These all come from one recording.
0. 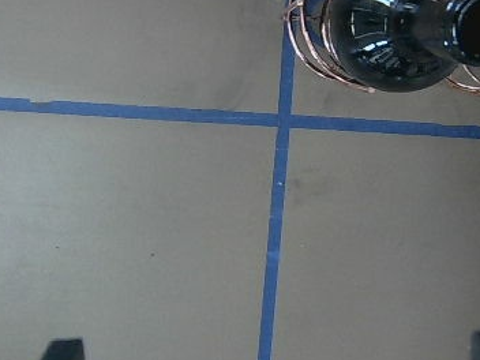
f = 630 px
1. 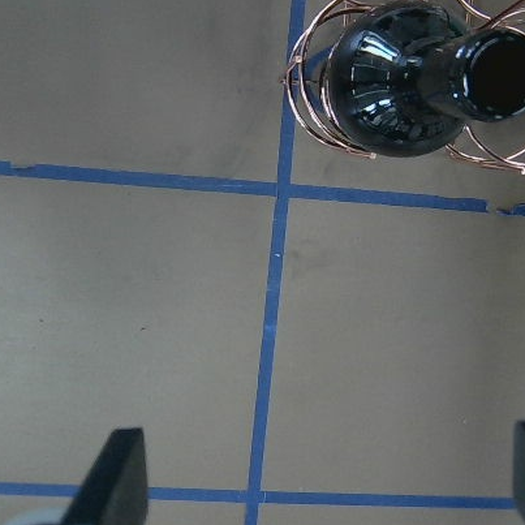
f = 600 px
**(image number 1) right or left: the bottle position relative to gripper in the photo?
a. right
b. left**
a

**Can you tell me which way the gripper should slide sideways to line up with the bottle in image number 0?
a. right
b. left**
a

